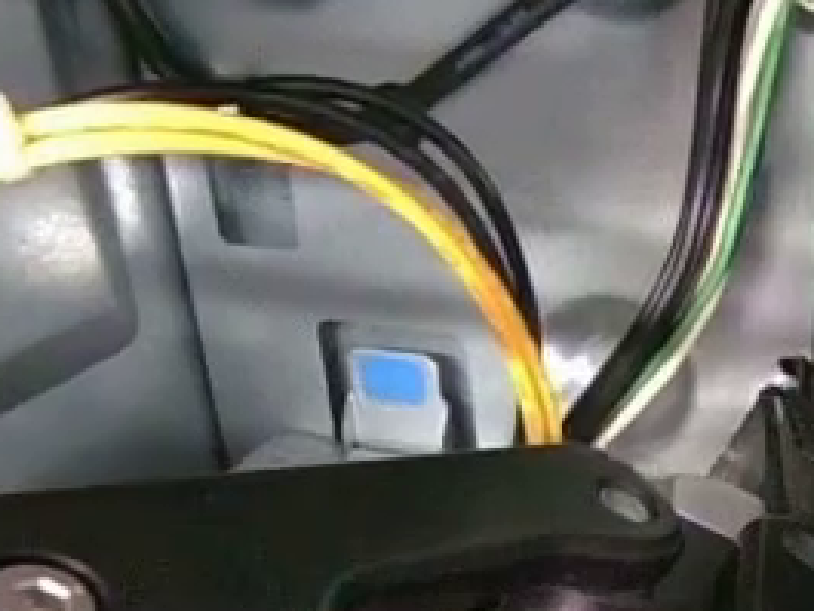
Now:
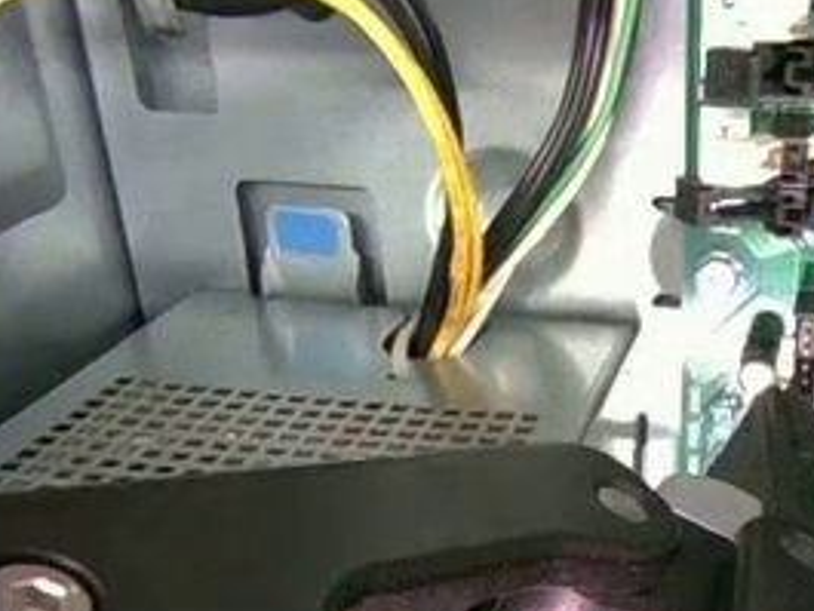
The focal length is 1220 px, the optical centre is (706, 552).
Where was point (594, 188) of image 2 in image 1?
[713, 343]
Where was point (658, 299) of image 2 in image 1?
hidden
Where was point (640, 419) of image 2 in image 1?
hidden
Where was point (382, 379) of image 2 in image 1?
hidden
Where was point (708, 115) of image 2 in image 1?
out of view
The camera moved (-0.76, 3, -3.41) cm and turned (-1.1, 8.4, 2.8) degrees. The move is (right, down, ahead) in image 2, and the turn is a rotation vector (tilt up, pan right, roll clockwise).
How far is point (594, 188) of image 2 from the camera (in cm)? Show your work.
Same point in image 1: (713, 343)
Lens distortion: small
Without the rotation = (713, 343) rotated by (1.1, -8.4, -2.8) degrees = (522, 321)
Parallax in y = 321 − 188 = 133 px
Pixels from centre = 321 − 552 = -231 px
Depth = (focal length × move down − pixels from centre × move ahead) ÷ parallax = (1220 × 3 − (-231) × (-3.41)) ÷ 133 = (3660 − 787.71) ÷ 133 = 2872.29 ÷ 133 = 21.6 cm
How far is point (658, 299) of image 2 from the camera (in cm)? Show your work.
Same point in image 1: hidden, so can't triangulate
Estimated depth ≈ 22.0 cm
